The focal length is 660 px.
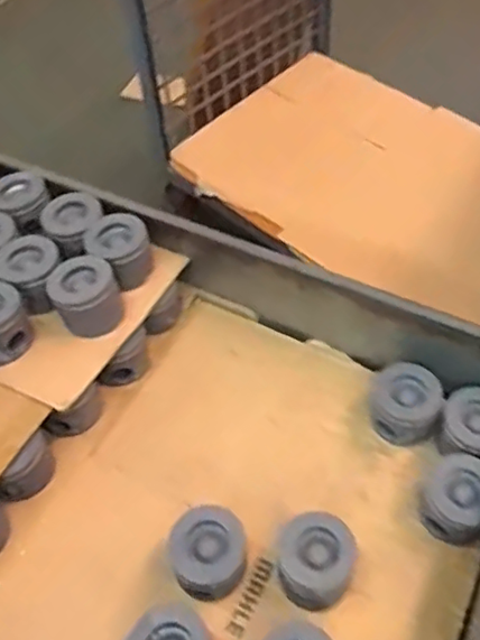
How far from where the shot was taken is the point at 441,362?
0.897 m

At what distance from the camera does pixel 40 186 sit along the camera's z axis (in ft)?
3.511

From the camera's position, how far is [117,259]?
3.142 ft

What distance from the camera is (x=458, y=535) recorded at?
2.651 ft

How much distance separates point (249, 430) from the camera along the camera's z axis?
3.178 feet

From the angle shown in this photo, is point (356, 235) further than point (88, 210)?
Yes

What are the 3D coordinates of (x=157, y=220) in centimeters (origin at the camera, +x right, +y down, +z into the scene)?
(-12.6, -15.5, 101.5)

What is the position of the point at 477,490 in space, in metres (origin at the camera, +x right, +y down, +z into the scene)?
(0.292, 0.209, 0.805)

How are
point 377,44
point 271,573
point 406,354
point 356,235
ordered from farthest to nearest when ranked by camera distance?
point 377,44
point 356,235
point 406,354
point 271,573

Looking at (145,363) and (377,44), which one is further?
(377,44)

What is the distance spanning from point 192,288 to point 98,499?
0.357 meters

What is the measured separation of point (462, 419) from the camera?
879 mm

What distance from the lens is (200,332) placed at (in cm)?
105.3

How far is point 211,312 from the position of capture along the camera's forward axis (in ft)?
3.506

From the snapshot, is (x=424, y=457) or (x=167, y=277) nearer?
(x=424, y=457)

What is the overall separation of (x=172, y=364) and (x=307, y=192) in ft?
3.113

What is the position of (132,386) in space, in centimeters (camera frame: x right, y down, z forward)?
(-15.9, 9.8, 99.8)

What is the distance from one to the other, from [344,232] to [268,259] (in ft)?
2.750

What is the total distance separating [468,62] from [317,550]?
190.9 centimetres

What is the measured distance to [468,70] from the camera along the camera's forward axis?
84.83 inches

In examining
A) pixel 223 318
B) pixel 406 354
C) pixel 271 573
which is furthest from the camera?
pixel 223 318

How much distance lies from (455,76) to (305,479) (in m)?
1.760

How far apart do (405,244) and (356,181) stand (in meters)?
0.255
